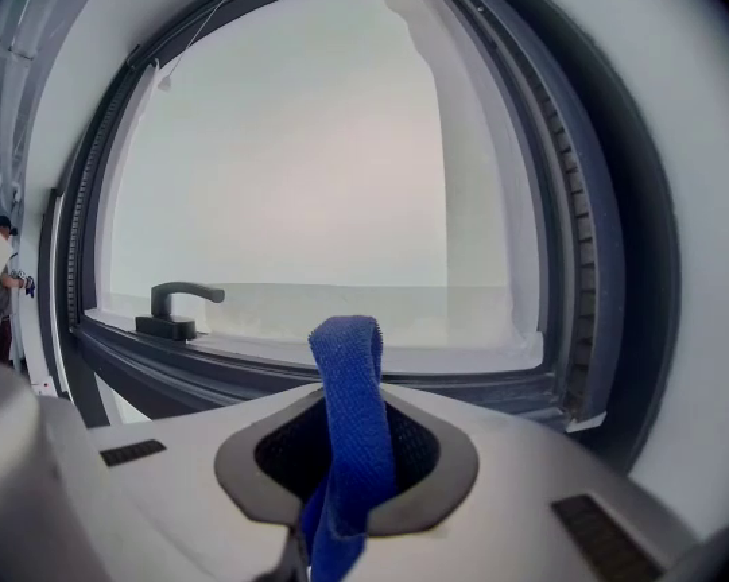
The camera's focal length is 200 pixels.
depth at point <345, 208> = 170mm
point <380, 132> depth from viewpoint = 162mm
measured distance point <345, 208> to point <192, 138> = 289mm
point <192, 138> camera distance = 199mm
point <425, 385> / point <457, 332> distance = 64mm
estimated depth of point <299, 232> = 178mm
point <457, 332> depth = 159mm
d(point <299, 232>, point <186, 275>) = 170mm
